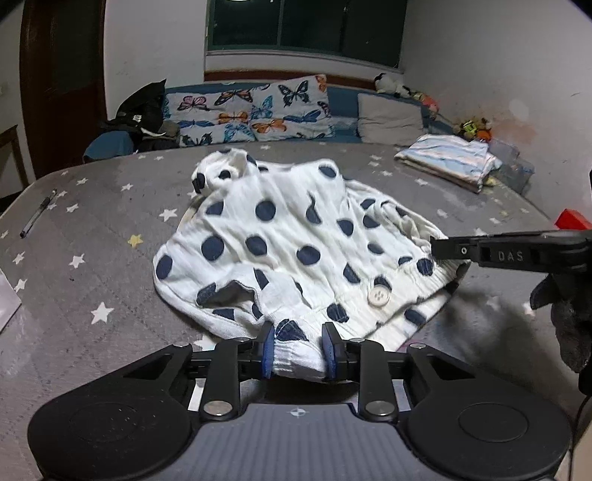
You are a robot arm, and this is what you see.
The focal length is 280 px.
**Please report the distance between the lens and the folded striped cloth near (451, 162). (Unit: m)**
Approximately 0.521 metres

**What depth would a depth sensor at the camera report for the grey star-print table cover near (91, 268) in m?**
Approximately 0.245 metres

**Range to the white button near (378, 296) in m?**
Approximately 0.210 metres

**Would you say pixel (363, 254) is behind pixel (115, 107), depth-wise, from the camera's view? (yes/no)**
No

